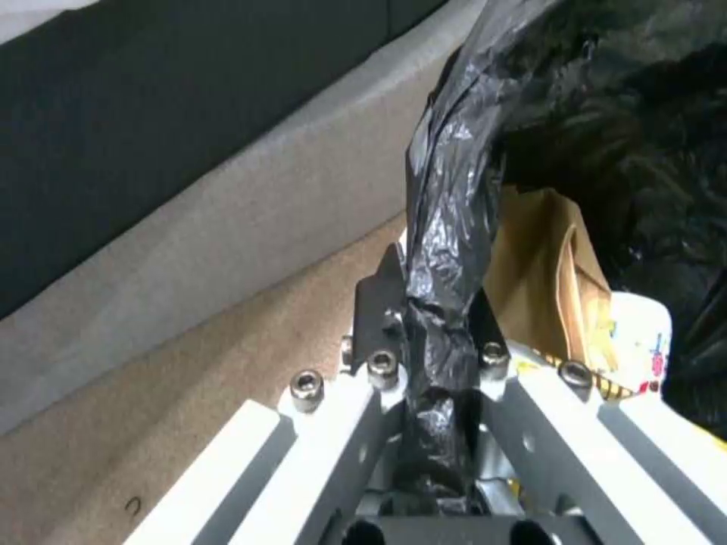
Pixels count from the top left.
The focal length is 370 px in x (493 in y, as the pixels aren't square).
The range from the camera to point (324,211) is 41 cm.
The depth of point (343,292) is 42 cm.
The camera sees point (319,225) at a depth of 41 cm.
